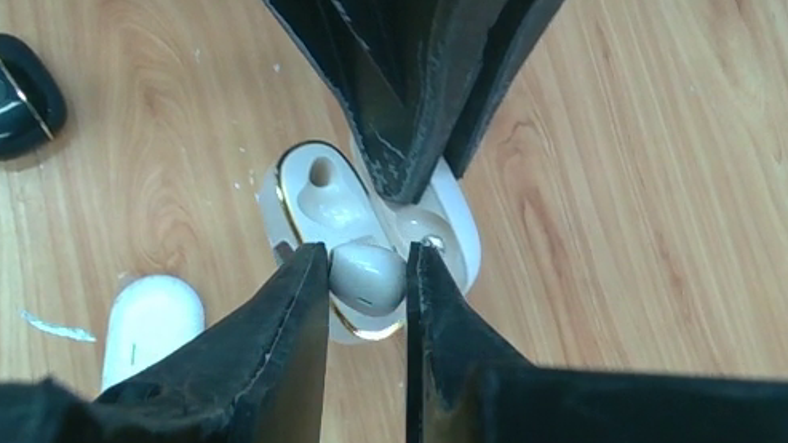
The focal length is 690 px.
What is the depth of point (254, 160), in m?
0.343
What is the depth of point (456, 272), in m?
0.170
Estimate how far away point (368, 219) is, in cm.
17.7
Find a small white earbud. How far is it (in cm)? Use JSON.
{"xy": [365, 264], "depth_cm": 12.9}
